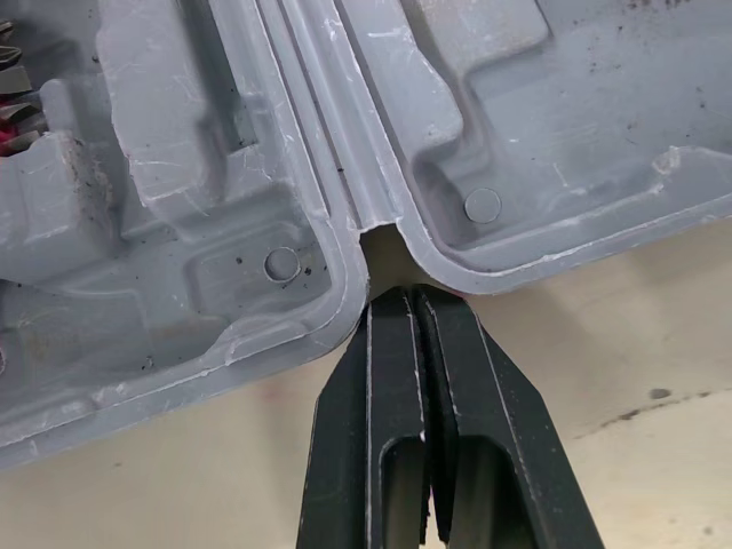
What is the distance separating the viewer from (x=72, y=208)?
10.0 cm

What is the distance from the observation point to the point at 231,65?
0.102 metres

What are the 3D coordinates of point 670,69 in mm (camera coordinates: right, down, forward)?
(71, -47, 102)

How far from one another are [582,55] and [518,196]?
0.122 ft

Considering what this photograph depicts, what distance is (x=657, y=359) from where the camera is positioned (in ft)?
0.348

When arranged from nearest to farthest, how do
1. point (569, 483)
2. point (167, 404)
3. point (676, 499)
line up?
point (569, 483)
point (167, 404)
point (676, 499)

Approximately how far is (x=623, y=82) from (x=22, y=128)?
0.488ft

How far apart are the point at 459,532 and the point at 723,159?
7.7cm

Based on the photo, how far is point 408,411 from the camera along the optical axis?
0.200 ft

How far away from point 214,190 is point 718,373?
126 millimetres

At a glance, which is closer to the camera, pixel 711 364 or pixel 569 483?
pixel 569 483

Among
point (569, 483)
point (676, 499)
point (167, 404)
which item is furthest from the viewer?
point (676, 499)

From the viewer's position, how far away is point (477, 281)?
80 millimetres

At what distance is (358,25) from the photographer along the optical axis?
94 millimetres

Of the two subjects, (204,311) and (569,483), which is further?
(204,311)

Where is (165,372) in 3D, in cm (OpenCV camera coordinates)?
(-3.8, 1.9, 8.4)

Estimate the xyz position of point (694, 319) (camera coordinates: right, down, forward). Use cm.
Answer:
(7.9, 1.1, 10.5)

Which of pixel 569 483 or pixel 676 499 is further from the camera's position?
pixel 676 499

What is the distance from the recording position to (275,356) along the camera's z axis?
0.266 feet

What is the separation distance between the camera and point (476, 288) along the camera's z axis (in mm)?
81

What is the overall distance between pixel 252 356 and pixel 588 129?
89mm

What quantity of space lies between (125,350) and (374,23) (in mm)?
97

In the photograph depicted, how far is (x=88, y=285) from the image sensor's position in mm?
114
